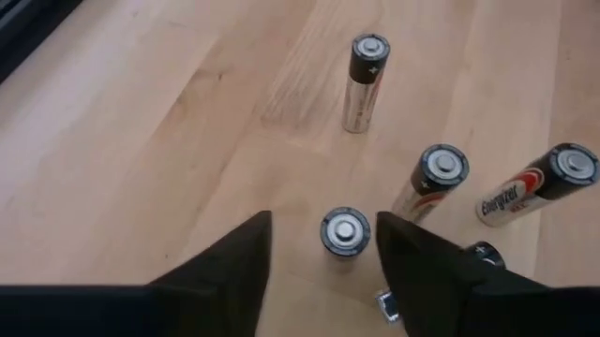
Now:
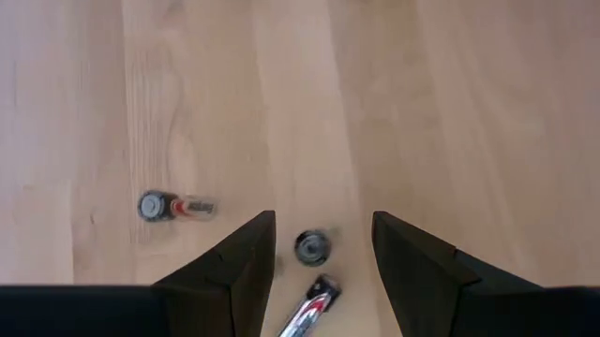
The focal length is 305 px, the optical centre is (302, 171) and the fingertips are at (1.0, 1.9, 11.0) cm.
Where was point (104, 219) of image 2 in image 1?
[233, 82]
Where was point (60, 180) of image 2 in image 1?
[209, 32]
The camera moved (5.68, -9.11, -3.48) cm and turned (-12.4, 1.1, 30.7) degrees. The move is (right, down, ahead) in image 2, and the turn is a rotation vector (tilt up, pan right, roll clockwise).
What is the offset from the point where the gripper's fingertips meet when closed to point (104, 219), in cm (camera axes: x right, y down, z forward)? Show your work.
In image 1: (233, 82)
Lens distortion: small
Corrected for the turn = (233, 82) rotated by (12.4, -1.1, -30.7) degrees = (165, 62)
Shift in y = 62 - 219 = -157 px
Pixels from centre = 62 - 171 = -109 px
Depth = (focal length * move down - pixels from centre * move ahead) / shift = (305 * (-9.11) - (-109) * (-3.48)) / (-157) = (-2778.55 - 379.32) / (-157) = -3157.87 / (-157) = 20.1 cm
Right of the camera: about -13.2 cm
Down from the camera: about 3.2 cm
From the fingertips = (right, down, depth) - fingertips = (-13.2, 3.2, 20.1) - (1.0, 1.9, 11.0) = (-14.2, 1.3, 9.1) cm
Between the fingers? no
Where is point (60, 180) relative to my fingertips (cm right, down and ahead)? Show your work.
In image 1: (209, 32)
Lens distortion: small
Corrected for the turn = (209, 32) rotated by (12.4, -1.1, -30.7) degrees = (108, 25)
Shift in y = 25 - 180 = -155 px
Pixels from centre = 25 - 171 = -146 px
Depth = (focal length * move down - pixels from centre * move ahead) / shift = (305 * (-9.11) - (-146) * (-3.48)) / (-155) = (-2778.55 - 508.08) / (-155) = -3286.63 / (-155) = 21.2 cm
Right of the camera: about -17.1 cm
Down from the camera: about 0.6 cm
From the fingertips = (right, down, depth) - fingertips = (-17.1, 0.6, 21.2) - (1.0, 1.9, 11.0) = (-18.1, -1.3, 10.2) cm
Between the fingers? no
